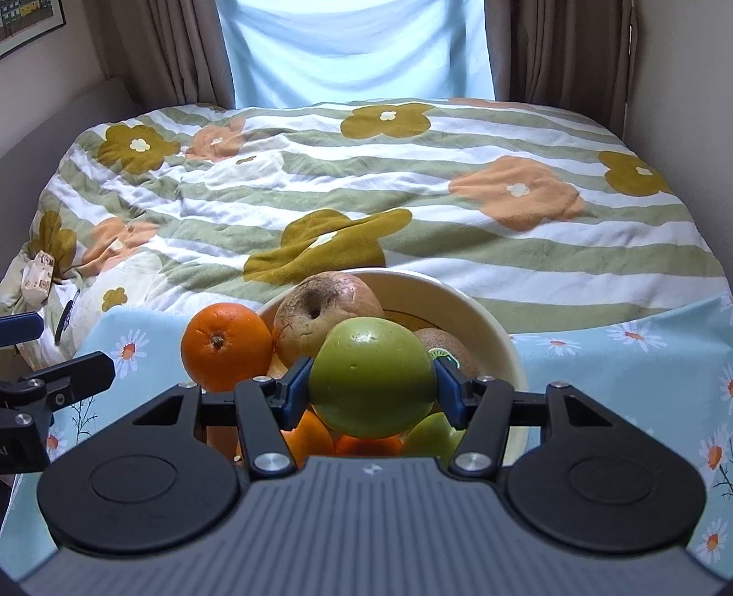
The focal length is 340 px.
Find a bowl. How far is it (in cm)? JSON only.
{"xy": [416, 300], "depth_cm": 24.7}
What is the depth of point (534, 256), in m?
0.533
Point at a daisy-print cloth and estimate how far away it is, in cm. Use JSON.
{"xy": [617, 369], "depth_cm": 20.6}
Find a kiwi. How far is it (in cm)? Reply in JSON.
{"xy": [434, 338], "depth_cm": 20.4}
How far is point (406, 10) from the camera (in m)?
1.025
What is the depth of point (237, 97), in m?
1.370
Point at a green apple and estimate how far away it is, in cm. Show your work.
Location: (372, 383)
Endpoints: (309, 378), (435, 378)
Apparent size = 435 - 309 = 126 px
Physical size ≈ 4.6 cm
Depth = focal length * physical size / apparent size = 340 * 4.6 / 126 = 12.4 cm
